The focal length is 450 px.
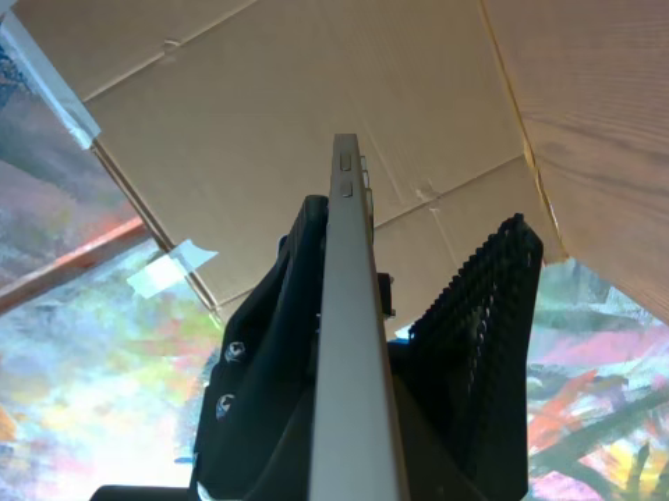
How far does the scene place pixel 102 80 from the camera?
64.7cm

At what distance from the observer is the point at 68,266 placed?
2.468ft

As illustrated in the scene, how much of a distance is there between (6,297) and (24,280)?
1.84 inches

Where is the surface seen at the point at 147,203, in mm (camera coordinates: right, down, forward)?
(-297, -74, 719)

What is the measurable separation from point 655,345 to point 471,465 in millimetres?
1029

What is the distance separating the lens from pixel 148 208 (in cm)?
72.2

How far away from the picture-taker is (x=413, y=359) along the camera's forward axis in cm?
15.6

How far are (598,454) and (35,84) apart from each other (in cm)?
132.1

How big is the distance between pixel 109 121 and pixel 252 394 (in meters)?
0.680

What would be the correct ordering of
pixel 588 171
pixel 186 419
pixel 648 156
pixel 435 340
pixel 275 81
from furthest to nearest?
pixel 186 419, pixel 275 81, pixel 588 171, pixel 648 156, pixel 435 340

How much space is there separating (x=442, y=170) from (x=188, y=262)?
1.467 ft

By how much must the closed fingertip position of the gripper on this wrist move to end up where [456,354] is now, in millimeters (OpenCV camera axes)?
(37, -2, 46)

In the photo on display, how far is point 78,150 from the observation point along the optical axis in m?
0.684

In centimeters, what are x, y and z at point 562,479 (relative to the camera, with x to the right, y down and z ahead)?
(54.2, 54.5, 106.3)

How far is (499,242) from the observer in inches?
4.78

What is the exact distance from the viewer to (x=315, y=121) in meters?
0.687

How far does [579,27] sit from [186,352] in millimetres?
766

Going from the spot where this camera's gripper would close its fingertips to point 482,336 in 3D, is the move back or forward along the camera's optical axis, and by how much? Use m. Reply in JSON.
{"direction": "forward", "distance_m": 0.031}

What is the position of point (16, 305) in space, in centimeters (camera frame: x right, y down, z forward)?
(-54.3, 9.4, 77.0)

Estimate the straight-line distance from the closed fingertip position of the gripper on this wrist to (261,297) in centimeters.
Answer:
4.7

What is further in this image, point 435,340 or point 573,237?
point 573,237

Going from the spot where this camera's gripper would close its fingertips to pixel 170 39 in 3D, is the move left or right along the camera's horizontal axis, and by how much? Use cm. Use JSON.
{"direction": "left", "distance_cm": 23.0}

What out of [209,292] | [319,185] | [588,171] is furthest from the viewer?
[209,292]

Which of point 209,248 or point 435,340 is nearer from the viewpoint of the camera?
point 435,340

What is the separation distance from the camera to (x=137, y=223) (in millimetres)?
732

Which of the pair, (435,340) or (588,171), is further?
(588,171)

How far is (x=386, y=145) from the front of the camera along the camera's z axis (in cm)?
71.0
